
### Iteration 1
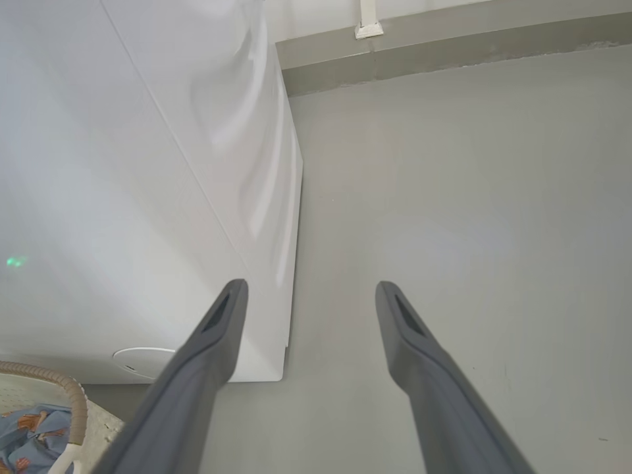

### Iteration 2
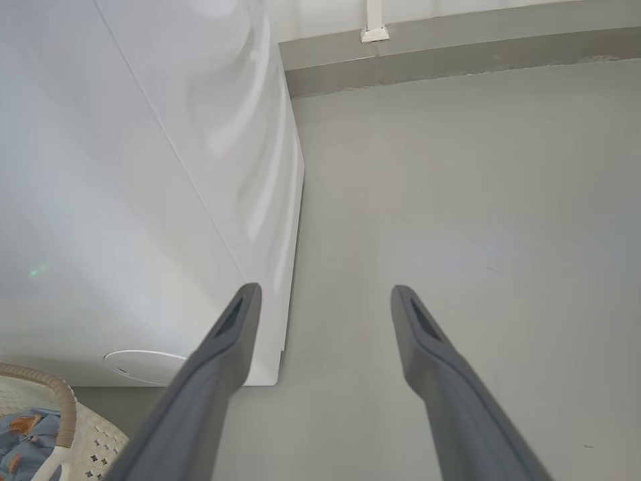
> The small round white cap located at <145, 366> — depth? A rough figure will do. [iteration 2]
306 mm
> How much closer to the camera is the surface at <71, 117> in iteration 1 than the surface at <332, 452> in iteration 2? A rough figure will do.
207 mm
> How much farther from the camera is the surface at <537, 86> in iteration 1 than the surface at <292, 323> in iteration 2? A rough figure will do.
270 mm
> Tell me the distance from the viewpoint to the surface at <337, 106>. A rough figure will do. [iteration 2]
817 mm
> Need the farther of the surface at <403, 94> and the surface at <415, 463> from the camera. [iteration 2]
the surface at <403, 94>
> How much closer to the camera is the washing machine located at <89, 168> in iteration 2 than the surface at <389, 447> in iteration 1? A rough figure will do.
176 mm
